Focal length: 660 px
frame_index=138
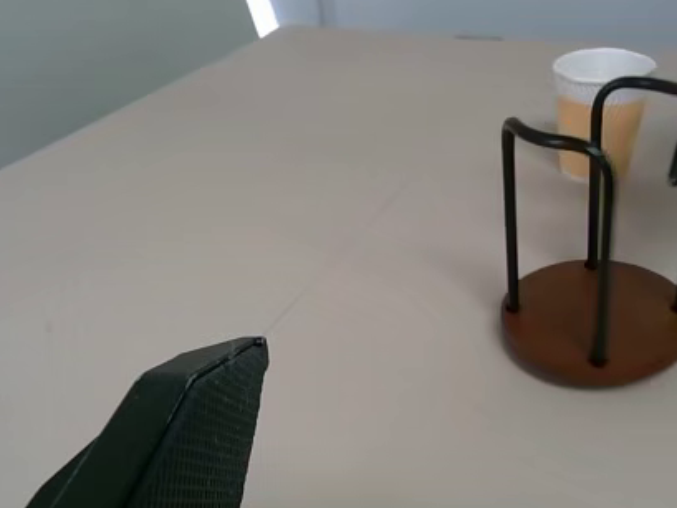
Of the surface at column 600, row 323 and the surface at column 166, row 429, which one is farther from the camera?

The surface at column 600, row 323

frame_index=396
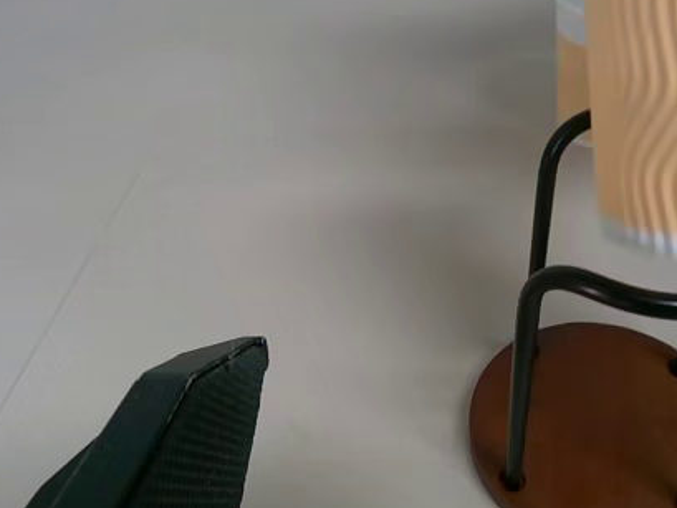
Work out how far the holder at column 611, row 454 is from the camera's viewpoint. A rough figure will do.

~9 inches

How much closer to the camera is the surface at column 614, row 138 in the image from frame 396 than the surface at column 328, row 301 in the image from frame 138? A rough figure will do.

9 inches

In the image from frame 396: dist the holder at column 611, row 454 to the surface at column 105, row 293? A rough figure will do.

~10 inches

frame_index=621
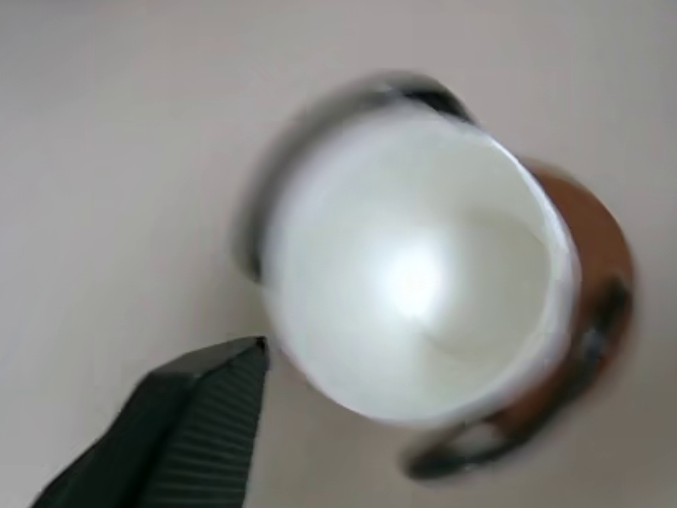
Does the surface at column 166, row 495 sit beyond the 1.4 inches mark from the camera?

Yes

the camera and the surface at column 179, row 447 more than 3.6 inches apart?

No

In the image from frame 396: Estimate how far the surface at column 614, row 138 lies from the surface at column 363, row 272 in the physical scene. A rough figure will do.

~7 inches

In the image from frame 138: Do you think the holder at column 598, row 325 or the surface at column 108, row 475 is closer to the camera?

The surface at column 108, row 475

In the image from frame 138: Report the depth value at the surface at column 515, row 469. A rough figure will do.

~11 inches

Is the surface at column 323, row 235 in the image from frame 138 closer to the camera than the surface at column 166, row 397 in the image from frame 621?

No

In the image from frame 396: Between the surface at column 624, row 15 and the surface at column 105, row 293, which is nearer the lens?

The surface at column 624, row 15

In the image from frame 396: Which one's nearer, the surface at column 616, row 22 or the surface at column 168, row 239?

The surface at column 616, row 22

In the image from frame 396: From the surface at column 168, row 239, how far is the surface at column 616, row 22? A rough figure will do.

~11 inches

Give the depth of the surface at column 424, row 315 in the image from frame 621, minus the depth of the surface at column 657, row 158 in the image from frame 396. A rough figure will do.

2 inches

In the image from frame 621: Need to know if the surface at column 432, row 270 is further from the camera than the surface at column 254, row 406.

Yes

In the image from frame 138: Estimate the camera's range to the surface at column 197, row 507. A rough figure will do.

~3 inches

